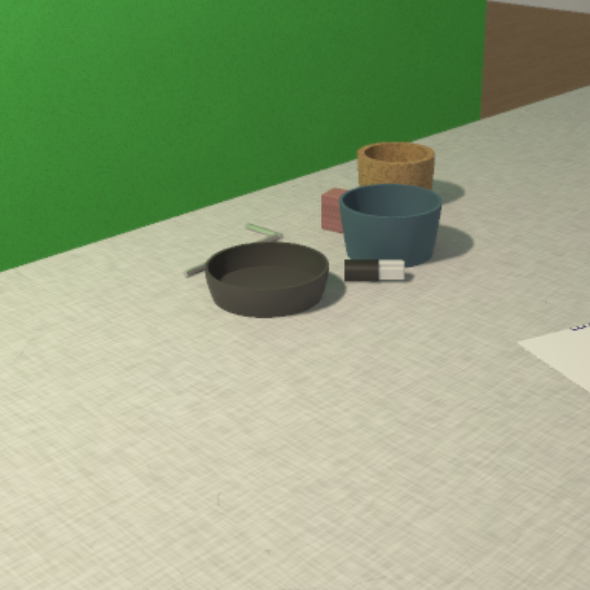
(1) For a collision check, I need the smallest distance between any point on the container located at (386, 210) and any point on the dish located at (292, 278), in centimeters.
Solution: 3 cm
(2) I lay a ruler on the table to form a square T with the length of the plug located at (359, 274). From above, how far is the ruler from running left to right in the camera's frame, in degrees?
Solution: 86°
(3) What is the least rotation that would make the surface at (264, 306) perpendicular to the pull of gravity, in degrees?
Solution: 77°
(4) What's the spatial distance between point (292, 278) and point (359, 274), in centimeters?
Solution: 4 cm
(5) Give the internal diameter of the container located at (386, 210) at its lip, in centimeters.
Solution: 6 cm
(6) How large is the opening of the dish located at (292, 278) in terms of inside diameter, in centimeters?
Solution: 7 cm
